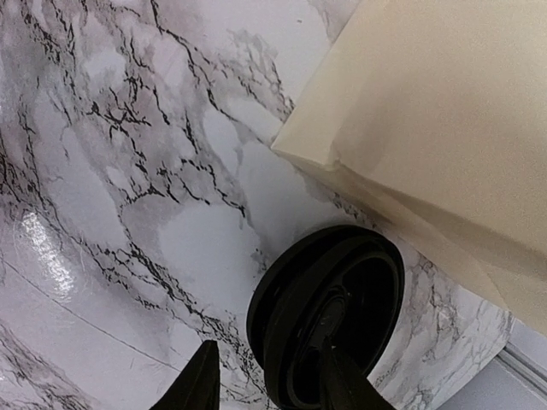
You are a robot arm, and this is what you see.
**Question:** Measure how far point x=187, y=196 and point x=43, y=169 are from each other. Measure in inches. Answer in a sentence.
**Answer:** The 3D distance between point x=187, y=196 and point x=43, y=169 comes to 2.6 inches.

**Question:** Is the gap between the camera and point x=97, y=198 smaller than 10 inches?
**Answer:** Yep

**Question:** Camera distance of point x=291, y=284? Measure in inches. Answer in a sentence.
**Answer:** The distance from the camera to point x=291, y=284 comes out to 4.5 inches.

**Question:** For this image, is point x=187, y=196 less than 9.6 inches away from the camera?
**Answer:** Yep

